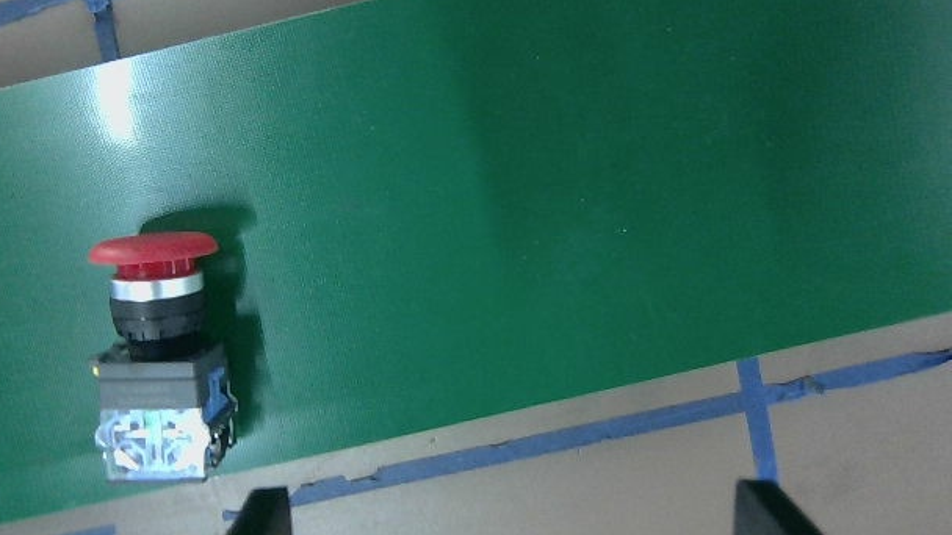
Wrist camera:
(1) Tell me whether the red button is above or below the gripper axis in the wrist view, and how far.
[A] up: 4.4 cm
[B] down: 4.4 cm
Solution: [A] up: 4.4 cm
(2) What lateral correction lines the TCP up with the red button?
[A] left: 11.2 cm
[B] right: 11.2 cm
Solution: [A] left: 11.2 cm
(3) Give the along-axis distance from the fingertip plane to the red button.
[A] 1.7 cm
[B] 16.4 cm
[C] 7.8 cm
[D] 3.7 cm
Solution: [C] 7.8 cm
